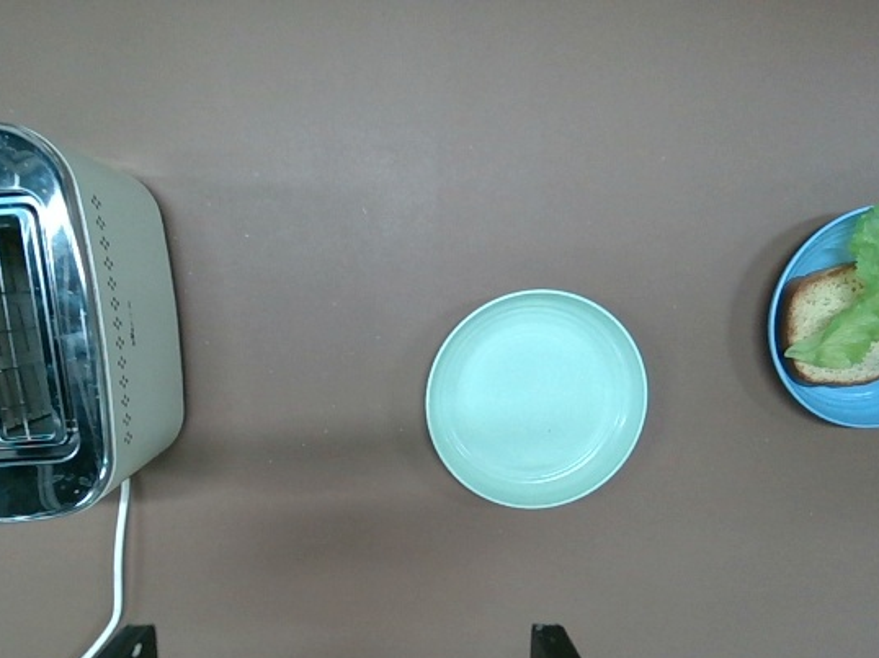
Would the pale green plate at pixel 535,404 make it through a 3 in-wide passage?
No
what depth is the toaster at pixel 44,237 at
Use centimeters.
38.0
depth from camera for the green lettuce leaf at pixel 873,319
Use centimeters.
54.1
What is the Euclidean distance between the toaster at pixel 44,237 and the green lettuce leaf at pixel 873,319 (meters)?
0.647
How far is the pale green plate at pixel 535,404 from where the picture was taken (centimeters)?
58.1
